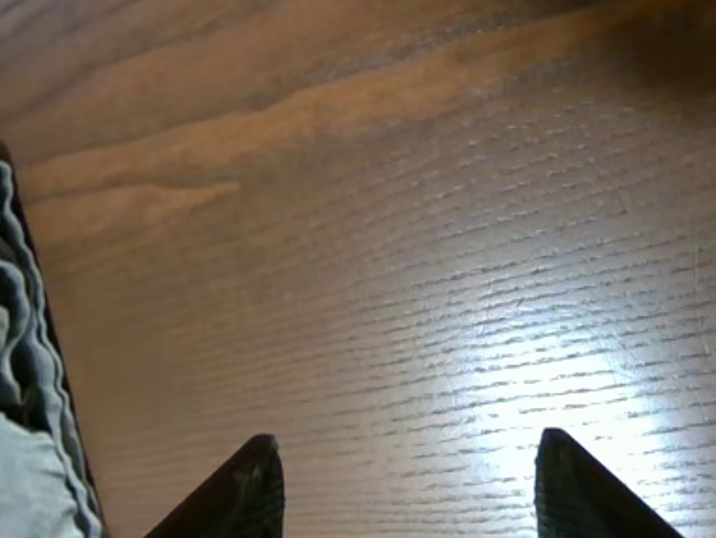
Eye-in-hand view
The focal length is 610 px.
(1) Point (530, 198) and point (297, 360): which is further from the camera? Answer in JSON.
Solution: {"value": "point (297, 360)"}
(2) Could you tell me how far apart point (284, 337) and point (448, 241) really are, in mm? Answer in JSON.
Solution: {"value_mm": 68}
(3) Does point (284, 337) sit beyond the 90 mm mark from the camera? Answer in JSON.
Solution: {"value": true}
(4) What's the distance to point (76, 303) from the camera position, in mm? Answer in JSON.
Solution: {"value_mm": 246}
